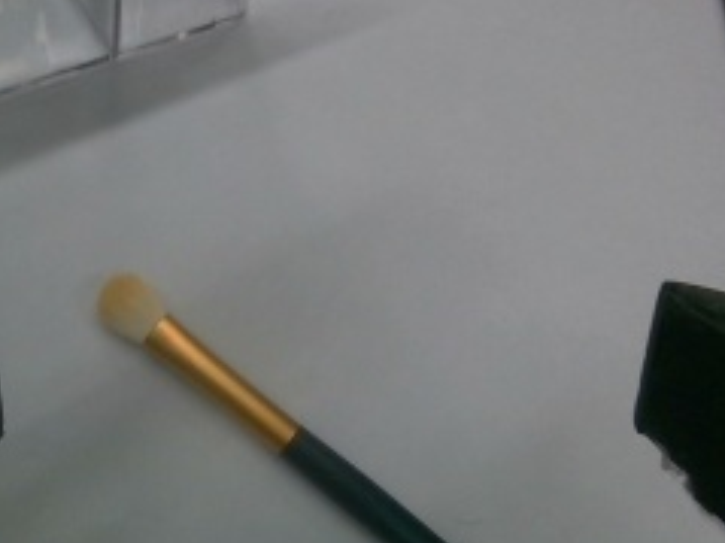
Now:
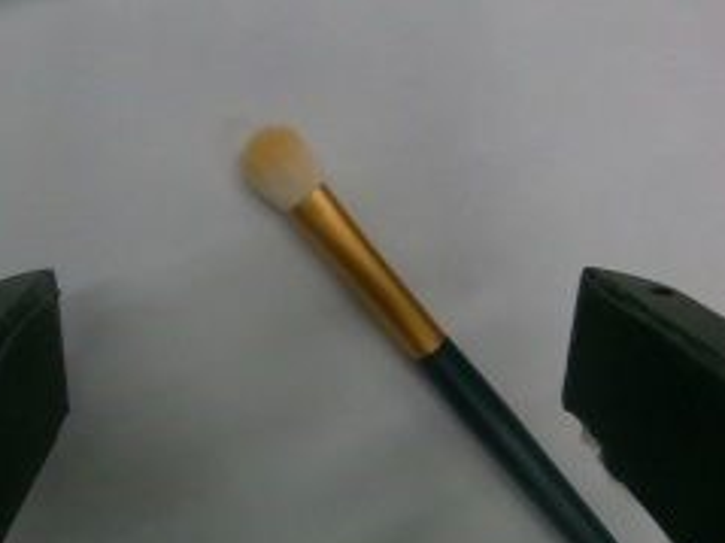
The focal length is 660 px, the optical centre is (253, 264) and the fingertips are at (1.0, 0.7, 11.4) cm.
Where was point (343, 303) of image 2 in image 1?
[203, 416]
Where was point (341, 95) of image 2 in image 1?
[177, 243]
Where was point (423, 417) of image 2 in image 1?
[296, 507]
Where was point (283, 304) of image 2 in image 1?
[143, 424]
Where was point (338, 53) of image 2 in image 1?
[169, 211]
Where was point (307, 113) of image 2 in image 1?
[151, 266]
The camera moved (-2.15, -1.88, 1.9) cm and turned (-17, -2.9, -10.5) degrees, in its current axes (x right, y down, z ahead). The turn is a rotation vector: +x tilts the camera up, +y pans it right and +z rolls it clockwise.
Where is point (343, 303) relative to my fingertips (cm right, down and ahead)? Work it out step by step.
In image 1: (203, 416)
Lens distortion: small
Without the rotation = (203, 416) rotated by (17, 2.9, 10.5) degrees = (229, 210)
Disparity in x = 229 - 343 = -114 px
Pixels from centre = 229 - 253 = -24 px
Depth = (focal length * move right - pixels from centre * move ahead) / disparity = (660 * (-2.15) - (-24) * 1.9) / (-114) = (-1419 - (-45.6)) / (-114) = -1373.4 / (-114) = 12.0 cm
Right of the camera = (x - centre x) * depth / focal length = (343 - 253) * 12.0 / 660 = 1.6 cm
Down from the camera = (y - centre y) * depth / focal length = (303 - 264) * 12.0 / 660 = 0.7 cm
From the fingertips = (right, down, depth) - fingertips = (1.6, 0.7, 12.0) - (1.0, 0.7, 11.4) = (0.6, 0.0, 0.6) cm
Is that point where the fingertips would close? maybe
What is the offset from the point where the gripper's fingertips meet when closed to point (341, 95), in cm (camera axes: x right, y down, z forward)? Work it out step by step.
In image 1: (177, 243)
Lens distortion: small
Without the rotation = (177, 243) rotated by (17, 2.9, 10.5) degrees = (231, 29)
Disparity in x = 231 - 341 = -110 px
Pixels from centre = 231 - 253 = -22 px
Depth = (focal length * move right - pixels from centre * move ahead) / disparity = (660 * (-2.15) - (-22) * 1.9) / (-110) = (-1419 - (-41.8)) / (-110) = -1377.2 / (-110) = 12.5 cm
Right of the camera = (x - centre x) * depth / focal length = (341 - 253) * 12.5 / 660 = 1.7 cm
Down from the camera = (y - centre y) * depth / focal length = (95 - 264) * 12.5 / 660 = -3.2 cm
From the fingertips = (right, down, depth) - fingertips = (1.7, -3.2, 12.5) - (1.0, 0.7, 11.4) = (0.7, -3.9, 1.1) cm
Is that point where the fingertips would close? no
